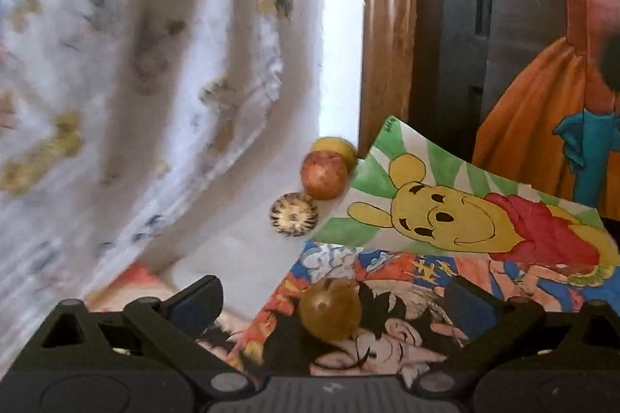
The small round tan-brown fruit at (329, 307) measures 0.048 metres across.
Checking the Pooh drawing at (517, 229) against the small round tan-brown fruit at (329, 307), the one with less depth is the small round tan-brown fruit.
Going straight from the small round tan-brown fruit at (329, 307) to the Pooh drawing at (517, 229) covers 0.288 metres.
